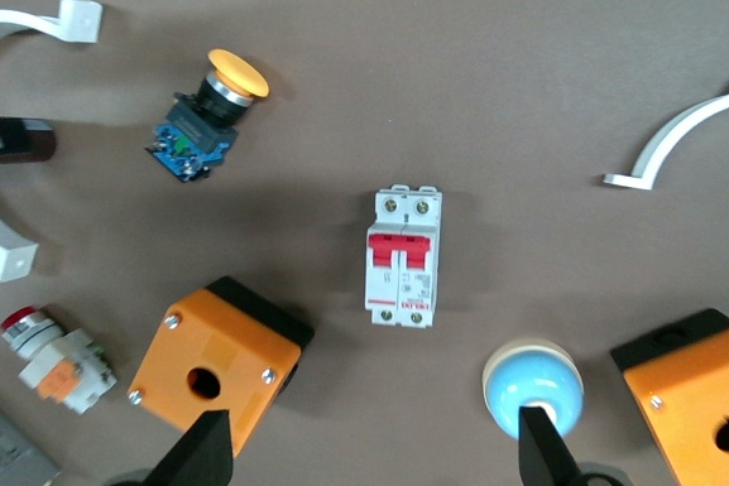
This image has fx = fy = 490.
1. What is the Euclidean distance from the gripper fingertips to the orange box near (711, 405) in inches?
7.6 inches.
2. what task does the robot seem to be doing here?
picking or sorting electrical parts
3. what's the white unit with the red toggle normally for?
It's a circuit breaker type switch, used to cut power to an electrical circuit.
4. Given the gripper's current pointing direction, how far ahead of the fingertips is the blue dome near (533, 388) in inches?
4.8 inches.
5. Where does the blue dome near (533, 388) sit, left or right, with respect to the gripper?
Right.
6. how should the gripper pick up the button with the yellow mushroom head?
Grip it by the sides of its body and avoid pressing the yellow head.
